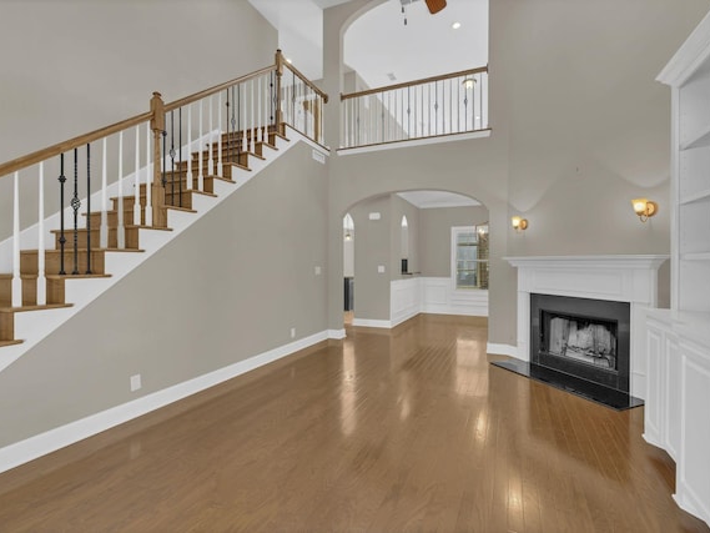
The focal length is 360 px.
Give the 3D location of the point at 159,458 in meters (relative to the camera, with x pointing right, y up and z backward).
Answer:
(-1.27, -1.25, -2.37)

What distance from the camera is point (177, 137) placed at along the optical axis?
5.17 metres

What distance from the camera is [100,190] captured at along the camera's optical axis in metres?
3.98

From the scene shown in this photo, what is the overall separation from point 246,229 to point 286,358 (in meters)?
1.79

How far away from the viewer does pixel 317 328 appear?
5.69m

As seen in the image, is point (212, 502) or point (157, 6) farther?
point (157, 6)

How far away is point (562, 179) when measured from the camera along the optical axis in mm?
4189

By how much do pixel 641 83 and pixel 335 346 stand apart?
4829mm

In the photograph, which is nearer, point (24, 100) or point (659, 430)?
point (659, 430)

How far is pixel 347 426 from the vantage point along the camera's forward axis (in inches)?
109

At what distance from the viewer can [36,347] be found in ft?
7.74

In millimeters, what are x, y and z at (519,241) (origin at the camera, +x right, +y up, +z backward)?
(2189, 329, -4649)

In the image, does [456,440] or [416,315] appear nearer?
[456,440]

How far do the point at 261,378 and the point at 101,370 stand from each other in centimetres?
155

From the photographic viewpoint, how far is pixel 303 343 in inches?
209

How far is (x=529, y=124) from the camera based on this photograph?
177 inches

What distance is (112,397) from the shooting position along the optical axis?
112 inches

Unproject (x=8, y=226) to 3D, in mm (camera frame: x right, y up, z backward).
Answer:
(-3011, 346, -3209)

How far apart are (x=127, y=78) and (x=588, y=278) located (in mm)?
5701

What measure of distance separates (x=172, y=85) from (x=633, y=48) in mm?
5426

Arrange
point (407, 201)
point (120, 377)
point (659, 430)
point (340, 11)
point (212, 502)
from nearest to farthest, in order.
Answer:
point (212, 502) < point (659, 430) < point (120, 377) < point (340, 11) < point (407, 201)

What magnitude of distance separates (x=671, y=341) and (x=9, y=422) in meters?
3.97

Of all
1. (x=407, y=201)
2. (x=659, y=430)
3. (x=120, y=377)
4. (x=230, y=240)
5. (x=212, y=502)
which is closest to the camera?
(x=212, y=502)
